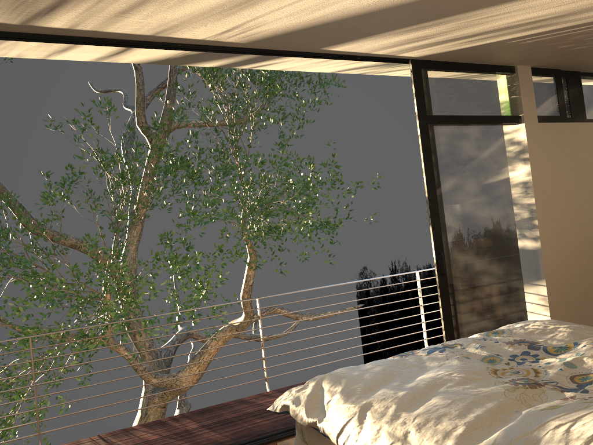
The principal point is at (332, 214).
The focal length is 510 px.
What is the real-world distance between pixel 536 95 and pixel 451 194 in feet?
4.42

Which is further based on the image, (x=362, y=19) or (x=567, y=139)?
(x=567, y=139)

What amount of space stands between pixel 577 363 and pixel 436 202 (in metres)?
1.94

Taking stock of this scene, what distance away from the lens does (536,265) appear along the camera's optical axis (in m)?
4.31

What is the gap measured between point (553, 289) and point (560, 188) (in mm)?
881

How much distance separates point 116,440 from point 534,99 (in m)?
4.19

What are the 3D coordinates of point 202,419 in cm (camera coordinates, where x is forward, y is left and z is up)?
(369, 94, -148)

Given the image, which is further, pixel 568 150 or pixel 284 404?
pixel 568 150

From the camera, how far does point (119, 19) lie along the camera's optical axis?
258 cm

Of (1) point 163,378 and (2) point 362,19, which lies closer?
(2) point 362,19

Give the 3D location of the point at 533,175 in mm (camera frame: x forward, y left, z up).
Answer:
(4331, -1699, 335)

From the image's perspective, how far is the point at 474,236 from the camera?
403 cm

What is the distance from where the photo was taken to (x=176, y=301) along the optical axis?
7.47 meters

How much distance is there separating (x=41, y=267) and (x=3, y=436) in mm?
2200

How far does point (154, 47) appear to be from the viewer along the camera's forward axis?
10.2 ft

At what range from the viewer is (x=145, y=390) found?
11.1m

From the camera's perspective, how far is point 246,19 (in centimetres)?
267

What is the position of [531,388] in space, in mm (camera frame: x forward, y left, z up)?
(1825, -709, -619)

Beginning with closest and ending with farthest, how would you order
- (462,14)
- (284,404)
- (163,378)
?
(284,404) < (462,14) < (163,378)

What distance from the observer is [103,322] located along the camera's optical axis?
260 inches

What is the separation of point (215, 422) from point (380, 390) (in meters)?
1.98

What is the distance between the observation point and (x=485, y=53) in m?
3.80

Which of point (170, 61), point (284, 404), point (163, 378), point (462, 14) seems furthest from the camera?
point (163, 378)
